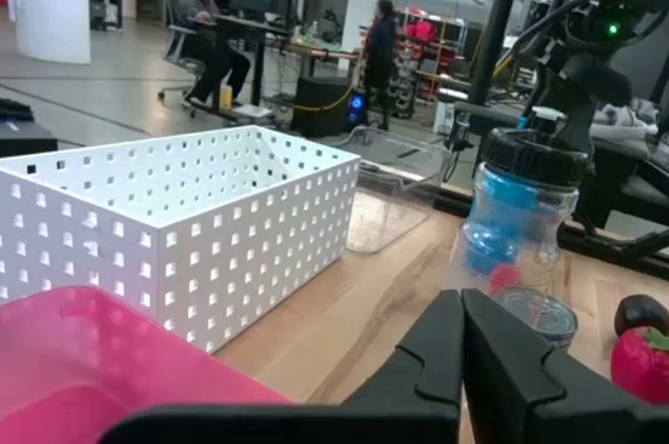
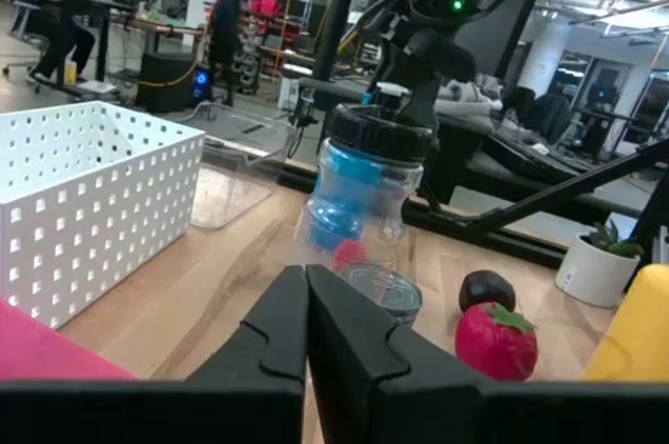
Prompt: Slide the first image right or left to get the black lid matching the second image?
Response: Left

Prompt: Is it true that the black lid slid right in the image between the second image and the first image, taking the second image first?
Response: Yes

